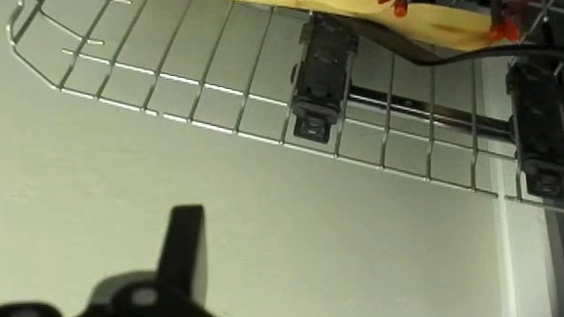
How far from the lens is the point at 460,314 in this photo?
64.8 centimetres

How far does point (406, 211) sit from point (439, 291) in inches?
3.61

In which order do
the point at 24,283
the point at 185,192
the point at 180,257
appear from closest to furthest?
the point at 180,257
the point at 24,283
the point at 185,192

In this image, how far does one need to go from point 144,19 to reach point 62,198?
0.19m

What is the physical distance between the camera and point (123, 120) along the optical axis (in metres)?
0.72

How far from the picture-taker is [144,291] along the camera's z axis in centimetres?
11.5

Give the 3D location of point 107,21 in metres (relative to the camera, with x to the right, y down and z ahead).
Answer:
(-0.165, -0.130, 0.643)

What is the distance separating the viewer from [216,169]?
27.50 inches

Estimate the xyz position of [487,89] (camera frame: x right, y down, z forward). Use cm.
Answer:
(20.6, -6.9, 68.6)

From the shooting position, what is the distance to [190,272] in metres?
0.13

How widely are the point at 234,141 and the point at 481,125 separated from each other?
25.2cm

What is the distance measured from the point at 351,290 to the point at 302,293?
48mm

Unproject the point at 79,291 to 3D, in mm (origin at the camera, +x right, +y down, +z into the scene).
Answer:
(-177, 116, 588)

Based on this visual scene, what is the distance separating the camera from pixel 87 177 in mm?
663

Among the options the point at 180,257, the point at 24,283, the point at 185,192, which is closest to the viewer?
the point at 180,257

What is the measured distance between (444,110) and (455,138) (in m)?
0.07

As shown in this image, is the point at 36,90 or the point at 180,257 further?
the point at 36,90

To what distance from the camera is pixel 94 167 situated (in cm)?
67.2

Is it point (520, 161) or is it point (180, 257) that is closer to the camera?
point (180, 257)

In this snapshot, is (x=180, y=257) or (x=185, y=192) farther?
(x=185, y=192)

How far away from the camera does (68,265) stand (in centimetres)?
60.1

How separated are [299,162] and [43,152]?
261 mm

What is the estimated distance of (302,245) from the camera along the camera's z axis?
662 mm
